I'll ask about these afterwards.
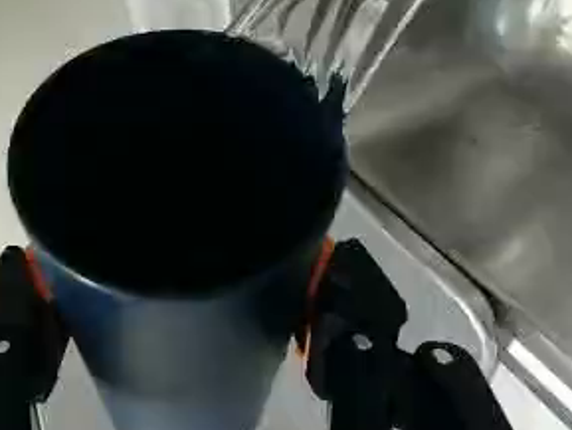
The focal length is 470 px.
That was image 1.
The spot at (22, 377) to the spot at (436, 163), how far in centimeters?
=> 33.9 cm
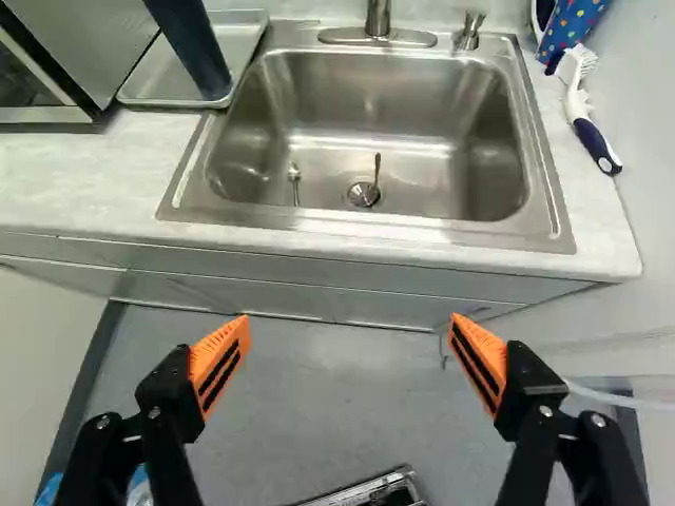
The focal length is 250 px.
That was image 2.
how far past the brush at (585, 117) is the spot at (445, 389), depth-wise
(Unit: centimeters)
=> 63.6 cm
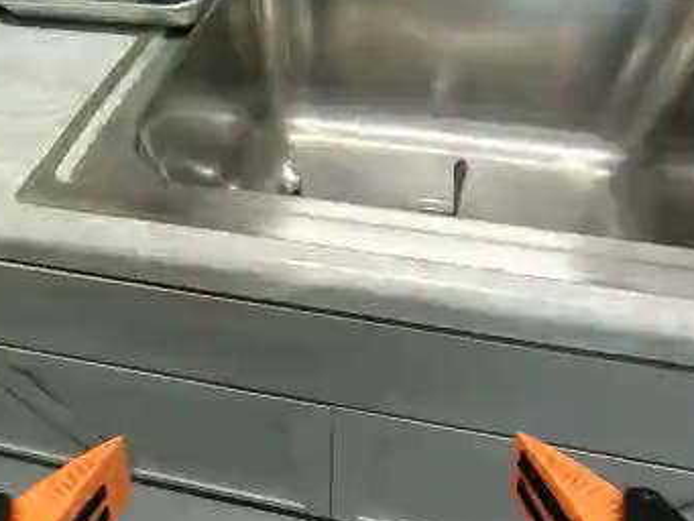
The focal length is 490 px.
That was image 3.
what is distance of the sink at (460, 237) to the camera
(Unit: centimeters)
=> 33.3 cm
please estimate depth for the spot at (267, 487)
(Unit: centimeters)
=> 78.6 cm
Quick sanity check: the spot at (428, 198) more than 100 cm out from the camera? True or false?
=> False
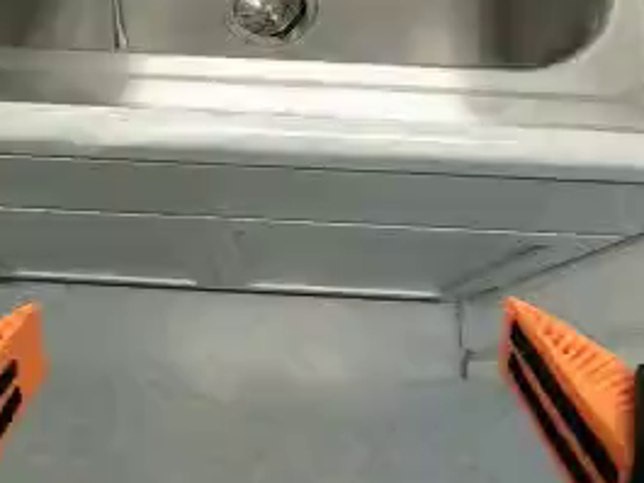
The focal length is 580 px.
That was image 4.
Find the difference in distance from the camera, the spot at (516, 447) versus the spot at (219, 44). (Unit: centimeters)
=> 56.7 cm
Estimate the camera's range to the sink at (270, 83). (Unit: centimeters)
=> 39.8 cm
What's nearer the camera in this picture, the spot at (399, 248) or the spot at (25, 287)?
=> The spot at (399, 248)
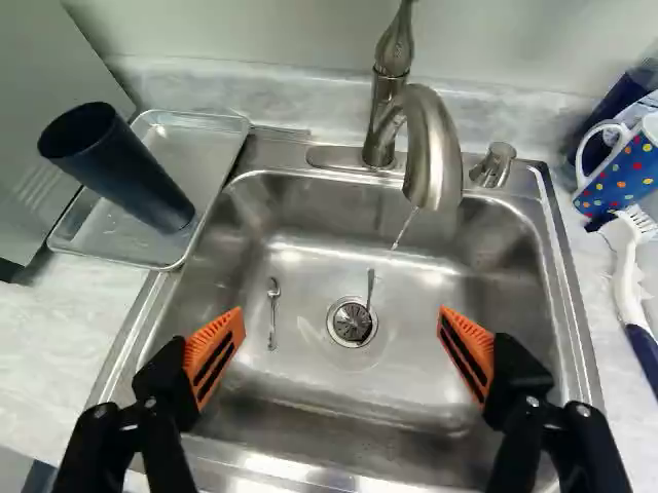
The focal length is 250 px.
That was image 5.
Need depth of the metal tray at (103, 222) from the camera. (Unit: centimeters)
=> 40.4 cm
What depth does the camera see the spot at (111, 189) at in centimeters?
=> 29.0 cm
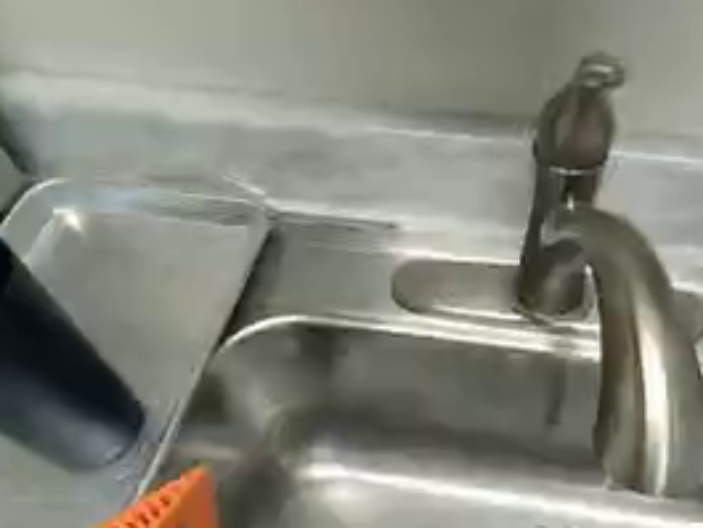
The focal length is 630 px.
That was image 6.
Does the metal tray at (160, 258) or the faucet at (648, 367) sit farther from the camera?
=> The metal tray
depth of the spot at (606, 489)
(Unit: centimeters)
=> 57.4 cm
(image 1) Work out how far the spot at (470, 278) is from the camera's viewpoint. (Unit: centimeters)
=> 33.1 cm
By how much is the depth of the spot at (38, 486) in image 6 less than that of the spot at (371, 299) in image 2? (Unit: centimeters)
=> 14.8 cm
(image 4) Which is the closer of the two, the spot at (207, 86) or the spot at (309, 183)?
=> The spot at (207, 86)
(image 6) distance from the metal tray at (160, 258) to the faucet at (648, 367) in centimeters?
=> 46.1 cm
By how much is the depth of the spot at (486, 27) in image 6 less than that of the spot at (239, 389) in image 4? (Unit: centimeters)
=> 71.8 cm
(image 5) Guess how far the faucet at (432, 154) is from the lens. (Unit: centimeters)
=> 20.1 cm
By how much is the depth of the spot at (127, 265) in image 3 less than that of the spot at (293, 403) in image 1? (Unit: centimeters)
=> 16.3 cm
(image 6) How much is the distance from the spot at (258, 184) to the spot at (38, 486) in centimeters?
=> 30.1 cm
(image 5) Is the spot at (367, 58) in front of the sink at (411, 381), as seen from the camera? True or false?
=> True
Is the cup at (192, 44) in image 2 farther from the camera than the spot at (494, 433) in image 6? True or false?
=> False
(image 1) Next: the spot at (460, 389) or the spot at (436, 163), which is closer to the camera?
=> The spot at (460, 389)
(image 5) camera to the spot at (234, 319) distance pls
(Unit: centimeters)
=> 17.0 cm
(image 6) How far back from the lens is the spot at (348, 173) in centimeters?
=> 57.7 cm
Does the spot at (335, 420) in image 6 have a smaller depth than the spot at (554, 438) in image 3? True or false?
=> False
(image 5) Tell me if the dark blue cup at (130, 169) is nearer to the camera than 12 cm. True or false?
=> False
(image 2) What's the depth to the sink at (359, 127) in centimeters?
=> 68.8 cm
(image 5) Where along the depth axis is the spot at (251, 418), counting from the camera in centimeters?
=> 40.6 cm
